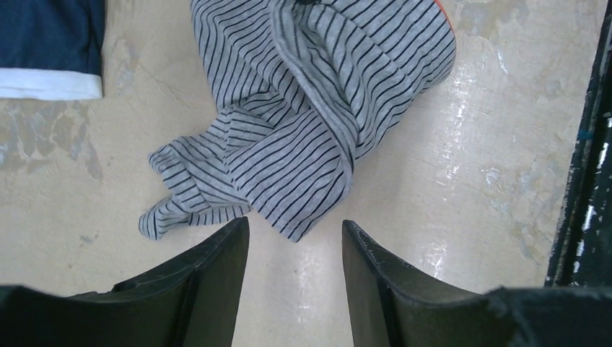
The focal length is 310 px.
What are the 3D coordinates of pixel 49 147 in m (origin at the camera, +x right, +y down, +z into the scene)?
(-0.227, -0.023, 0.268)

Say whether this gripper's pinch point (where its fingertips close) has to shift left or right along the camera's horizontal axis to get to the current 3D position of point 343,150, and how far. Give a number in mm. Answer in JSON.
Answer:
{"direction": "right", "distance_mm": 24}

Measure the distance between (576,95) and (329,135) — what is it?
0.19 meters

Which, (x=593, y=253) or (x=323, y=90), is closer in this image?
(x=323, y=90)

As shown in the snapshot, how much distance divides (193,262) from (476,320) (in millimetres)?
77

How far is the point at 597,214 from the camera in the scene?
22.2 centimetres

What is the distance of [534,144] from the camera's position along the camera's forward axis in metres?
0.23

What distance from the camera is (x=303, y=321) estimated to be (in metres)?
0.25

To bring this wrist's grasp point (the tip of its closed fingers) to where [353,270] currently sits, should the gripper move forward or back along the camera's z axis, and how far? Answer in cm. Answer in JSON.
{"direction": "back", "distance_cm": 3.8}

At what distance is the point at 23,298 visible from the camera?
0.118ft

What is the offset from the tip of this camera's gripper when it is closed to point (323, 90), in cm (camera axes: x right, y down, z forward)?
(1.4, -6.5, 0.2)

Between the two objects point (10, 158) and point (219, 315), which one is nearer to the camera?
point (219, 315)

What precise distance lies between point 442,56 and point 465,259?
150 millimetres

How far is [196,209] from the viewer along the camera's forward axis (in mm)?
217

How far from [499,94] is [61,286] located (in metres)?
0.39

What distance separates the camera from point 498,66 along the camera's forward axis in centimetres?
22.9

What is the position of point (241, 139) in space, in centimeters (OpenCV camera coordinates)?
(-4.7, -2.4, 21.5)

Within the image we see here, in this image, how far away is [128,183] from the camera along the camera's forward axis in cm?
26.1

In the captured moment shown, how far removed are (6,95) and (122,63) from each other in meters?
0.11

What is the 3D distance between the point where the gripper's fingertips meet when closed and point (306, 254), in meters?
0.11

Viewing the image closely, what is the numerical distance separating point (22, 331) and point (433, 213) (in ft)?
0.78

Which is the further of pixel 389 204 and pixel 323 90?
pixel 389 204

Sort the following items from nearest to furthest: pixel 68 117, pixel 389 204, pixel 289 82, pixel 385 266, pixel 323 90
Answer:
pixel 385 266 < pixel 323 90 < pixel 289 82 < pixel 389 204 < pixel 68 117

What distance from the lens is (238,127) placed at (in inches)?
8.52

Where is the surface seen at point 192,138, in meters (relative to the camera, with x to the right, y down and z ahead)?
(-0.087, -0.027, 0.229)

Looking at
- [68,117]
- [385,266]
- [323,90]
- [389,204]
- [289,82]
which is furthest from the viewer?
[68,117]

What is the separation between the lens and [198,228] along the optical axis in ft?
0.84
